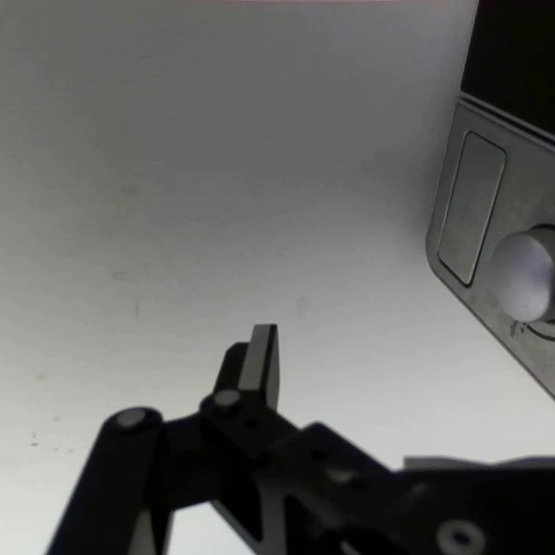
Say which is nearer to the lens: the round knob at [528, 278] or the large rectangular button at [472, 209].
the round knob
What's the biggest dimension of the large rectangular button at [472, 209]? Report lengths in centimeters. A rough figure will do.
6 cm
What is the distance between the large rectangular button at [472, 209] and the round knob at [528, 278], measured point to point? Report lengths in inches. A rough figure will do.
2 in
